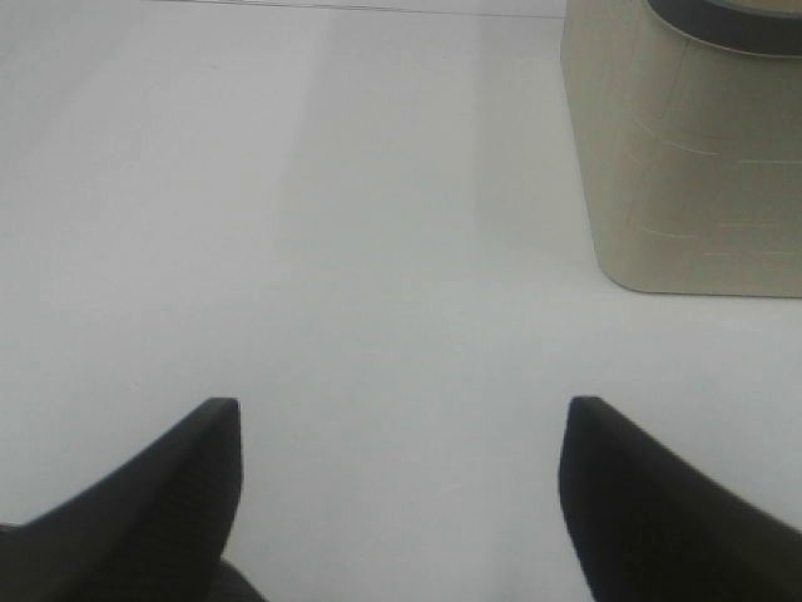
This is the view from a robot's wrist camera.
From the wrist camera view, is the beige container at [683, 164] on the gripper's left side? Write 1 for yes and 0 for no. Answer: 0
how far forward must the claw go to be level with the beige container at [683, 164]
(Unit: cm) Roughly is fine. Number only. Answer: 23
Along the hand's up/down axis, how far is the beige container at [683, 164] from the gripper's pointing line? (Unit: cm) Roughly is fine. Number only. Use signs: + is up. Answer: 1
